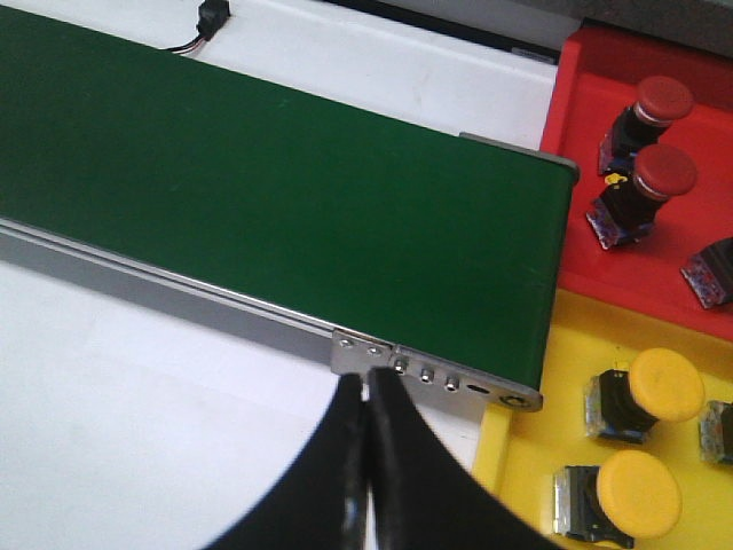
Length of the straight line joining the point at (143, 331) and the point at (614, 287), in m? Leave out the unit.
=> 0.300
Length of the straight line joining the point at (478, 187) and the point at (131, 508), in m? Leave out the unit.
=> 0.270
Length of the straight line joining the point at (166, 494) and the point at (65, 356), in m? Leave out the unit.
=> 0.108
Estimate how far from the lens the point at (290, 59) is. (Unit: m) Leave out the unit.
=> 0.483
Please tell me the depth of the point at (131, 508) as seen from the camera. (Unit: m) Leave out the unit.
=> 0.313
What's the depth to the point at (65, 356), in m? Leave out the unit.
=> 0.351
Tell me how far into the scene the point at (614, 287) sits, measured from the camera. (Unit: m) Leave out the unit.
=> 0.359
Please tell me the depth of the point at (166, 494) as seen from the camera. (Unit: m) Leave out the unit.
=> 0.317
